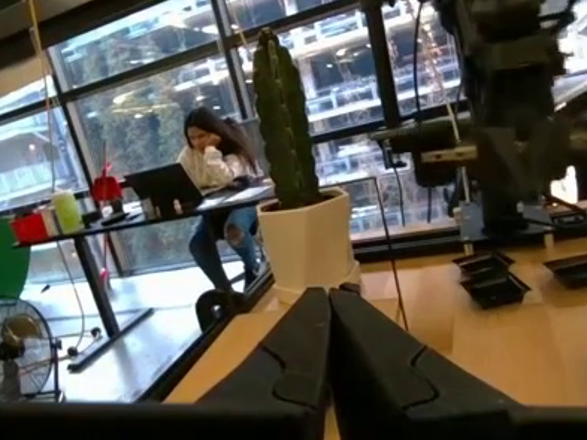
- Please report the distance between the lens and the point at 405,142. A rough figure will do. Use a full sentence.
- The camera sees the point at 405,142 at a depth of 1.3 meters.
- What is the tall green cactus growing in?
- The cactus is in a cream-colored pot.
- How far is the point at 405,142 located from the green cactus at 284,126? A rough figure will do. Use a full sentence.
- The vector from the point at 405,142 to the green cactus at 284,126 has a length of 0.7 meters.
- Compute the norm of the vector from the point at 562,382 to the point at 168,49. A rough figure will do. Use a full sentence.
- Taking depth into account, the point at 562,382 and the point at 168,49 are 3.5 meters apart.
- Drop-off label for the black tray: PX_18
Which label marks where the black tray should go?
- The black tray should go to PX_18.
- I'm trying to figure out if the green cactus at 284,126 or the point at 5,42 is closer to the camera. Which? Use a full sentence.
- Between the green cactus at 284,126 and the point at 5,42, the one more in the foreground is the green cactus at 284,126.
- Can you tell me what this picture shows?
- A robot gripper points across a wooden surface toward a potted plant, while a person sits at a dark desk with a laptop beside large windows.
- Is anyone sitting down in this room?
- Yes, one person is.
